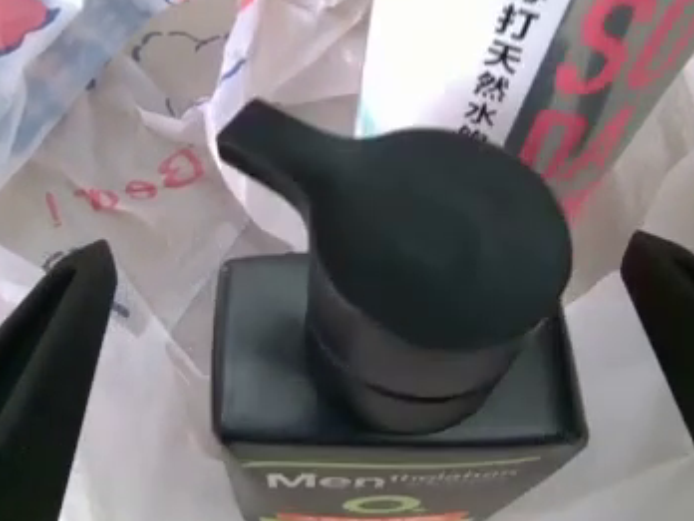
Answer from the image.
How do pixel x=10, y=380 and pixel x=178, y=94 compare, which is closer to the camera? pixel x=10, y=380
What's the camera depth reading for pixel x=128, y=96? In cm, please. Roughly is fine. ~24 centimeters
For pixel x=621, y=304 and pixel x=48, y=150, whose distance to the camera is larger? pixel x=48, y=150
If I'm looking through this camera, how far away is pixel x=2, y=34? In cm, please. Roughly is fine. ~20 centimeters
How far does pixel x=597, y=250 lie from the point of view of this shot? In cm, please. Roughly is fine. ~21 centimeters
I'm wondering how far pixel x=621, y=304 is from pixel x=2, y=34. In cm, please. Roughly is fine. ~20 centimeters
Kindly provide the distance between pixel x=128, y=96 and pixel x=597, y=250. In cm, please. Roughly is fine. ~17 centimeters
